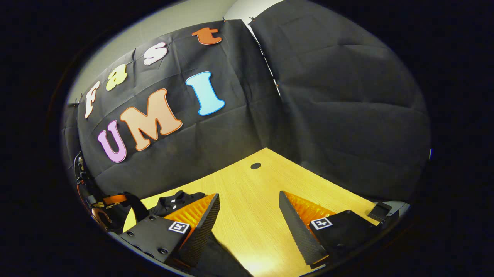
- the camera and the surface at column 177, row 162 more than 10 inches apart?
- Yes.
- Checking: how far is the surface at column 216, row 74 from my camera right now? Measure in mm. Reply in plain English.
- From the viewpoint of this photo, the surface at column 216, row 74 is 626 millimetres away.
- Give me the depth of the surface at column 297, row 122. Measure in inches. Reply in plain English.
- The distance from the camera to the surface at column 297, row 122 is 33.2 inches.
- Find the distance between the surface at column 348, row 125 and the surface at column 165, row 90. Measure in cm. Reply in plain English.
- The estimated distance from the surface at column 165, row 90 to the surface at column 348, row 125 is 104.8 centimetres.
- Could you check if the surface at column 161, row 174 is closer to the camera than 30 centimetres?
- No.
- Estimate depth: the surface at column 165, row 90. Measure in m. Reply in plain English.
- From the viewpoint of this photo, the surface at column 165, row 90 is 0.551 metres away.
